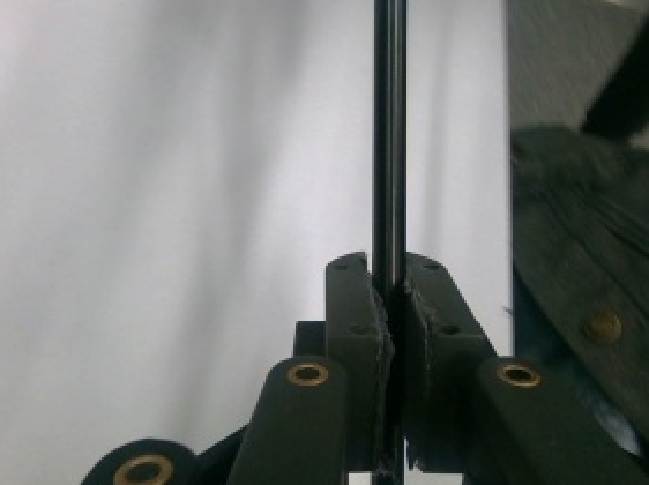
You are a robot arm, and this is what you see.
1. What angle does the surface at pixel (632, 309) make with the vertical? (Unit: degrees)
61
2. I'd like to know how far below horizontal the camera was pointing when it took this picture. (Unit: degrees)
67
